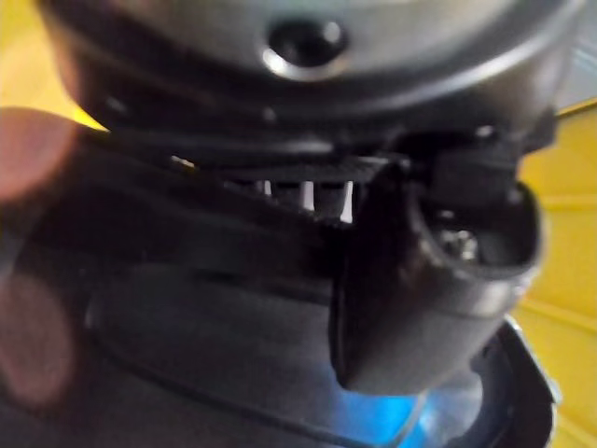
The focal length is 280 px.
1. From the camera, how far is the surface at (57, 234) (m)?
0.102
2. Estimate the distance between the camera and the surface at (482, 399). In m, please.
0.125
3. Find the depth of the surface at (541, 370). In m, please.
0.116
